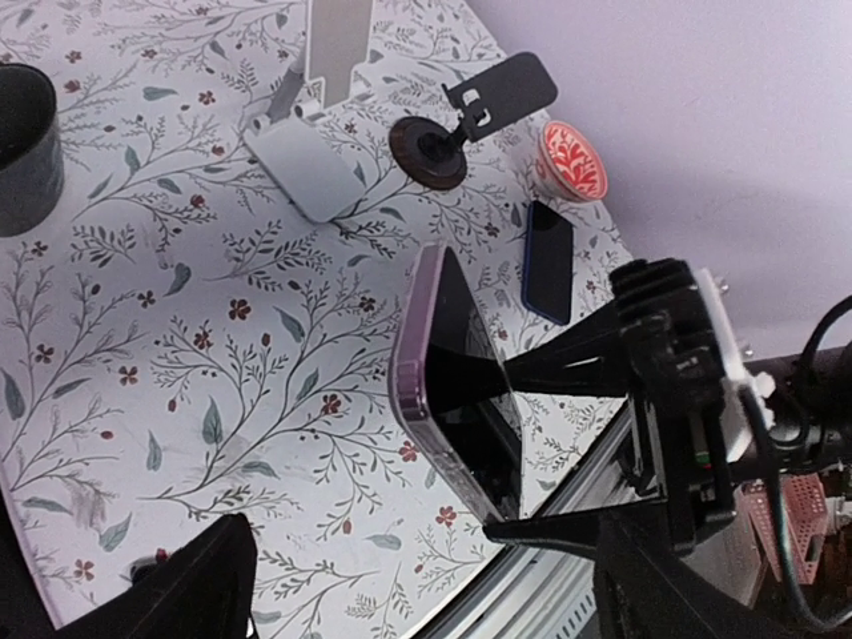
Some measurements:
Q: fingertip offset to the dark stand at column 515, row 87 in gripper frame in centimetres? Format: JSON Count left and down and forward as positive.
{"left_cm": -8.7, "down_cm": -11.3, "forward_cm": 37.7}

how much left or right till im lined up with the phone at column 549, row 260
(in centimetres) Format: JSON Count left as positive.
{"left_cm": -14.2}

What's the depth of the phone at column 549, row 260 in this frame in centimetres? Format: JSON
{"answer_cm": 49.9}

